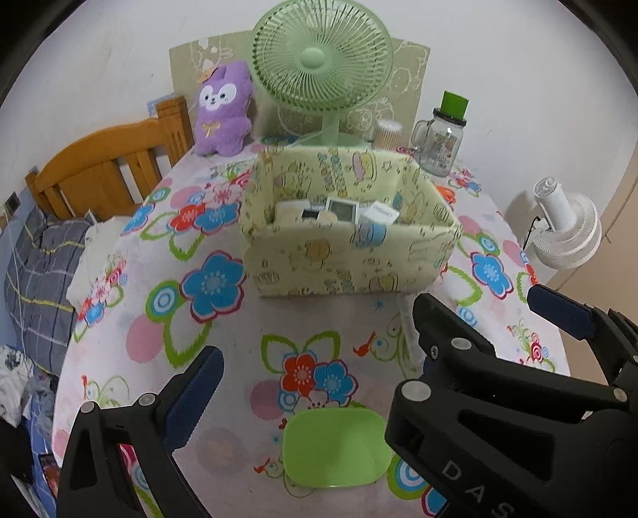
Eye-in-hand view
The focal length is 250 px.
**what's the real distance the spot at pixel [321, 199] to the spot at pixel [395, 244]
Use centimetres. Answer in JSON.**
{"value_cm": 16.3}

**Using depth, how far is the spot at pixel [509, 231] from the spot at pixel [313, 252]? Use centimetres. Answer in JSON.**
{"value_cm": 41.3}

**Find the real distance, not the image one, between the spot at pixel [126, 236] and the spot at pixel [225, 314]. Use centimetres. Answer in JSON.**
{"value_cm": 25.2}

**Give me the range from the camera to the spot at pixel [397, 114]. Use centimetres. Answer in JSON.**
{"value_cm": 47.0}

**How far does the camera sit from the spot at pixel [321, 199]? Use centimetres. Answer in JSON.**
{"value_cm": 32.2}

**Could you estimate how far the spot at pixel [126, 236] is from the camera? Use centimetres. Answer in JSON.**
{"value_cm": 30.2}

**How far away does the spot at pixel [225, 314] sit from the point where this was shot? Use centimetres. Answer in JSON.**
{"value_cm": 24.0}

